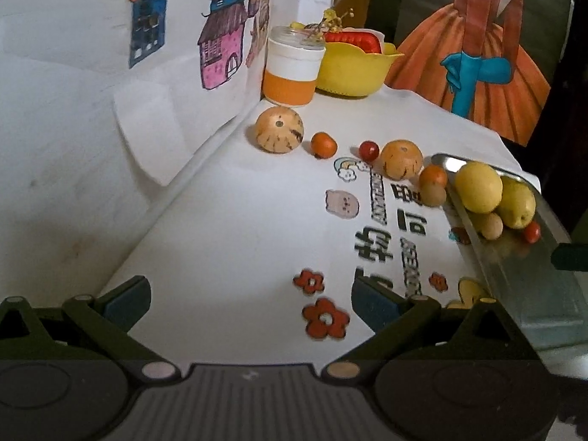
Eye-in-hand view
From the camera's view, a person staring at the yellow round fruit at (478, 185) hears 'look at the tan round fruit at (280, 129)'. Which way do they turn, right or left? left
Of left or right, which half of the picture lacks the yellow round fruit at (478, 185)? left
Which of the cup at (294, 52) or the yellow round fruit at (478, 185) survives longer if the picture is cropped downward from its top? the yellow round fruit
